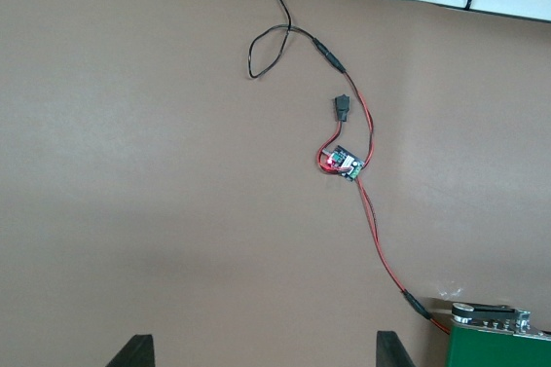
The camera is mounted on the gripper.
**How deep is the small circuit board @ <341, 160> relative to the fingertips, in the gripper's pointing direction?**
Something like 41.1 cm.

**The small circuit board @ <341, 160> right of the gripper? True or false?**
true

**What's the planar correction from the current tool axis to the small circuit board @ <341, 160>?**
Move the gripper 8.4 cm right and 8.5 cm up.

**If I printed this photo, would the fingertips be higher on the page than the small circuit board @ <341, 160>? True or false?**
False.

